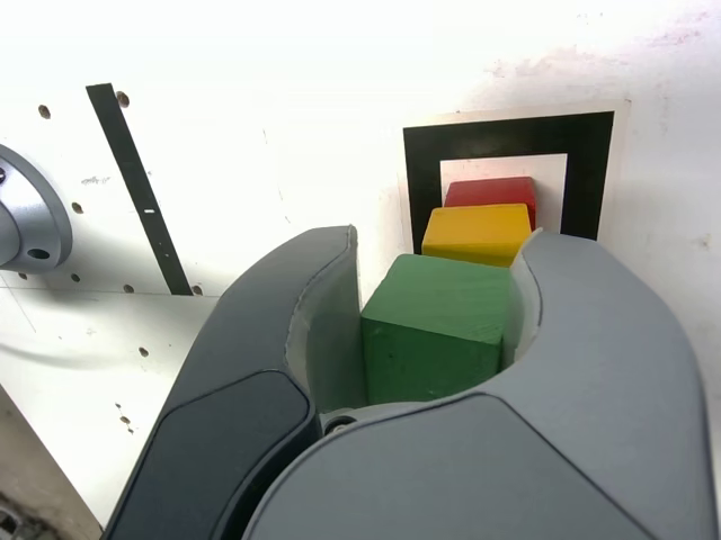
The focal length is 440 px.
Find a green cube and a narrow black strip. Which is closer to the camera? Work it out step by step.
Green cube: at (434, 317), depth ≈ 11.8 cm
Narrow black strip: at (104, 100), depth ≈ 26.4 cm
Comparison: 11.8 < 26.4
Answer: green cube
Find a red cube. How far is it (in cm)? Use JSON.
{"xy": [493, 190], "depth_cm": 21.2}
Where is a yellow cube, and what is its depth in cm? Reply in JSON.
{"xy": [452, 225], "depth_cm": 16.5}
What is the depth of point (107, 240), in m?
0.323
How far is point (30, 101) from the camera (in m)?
0.279
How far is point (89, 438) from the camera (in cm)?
48.8
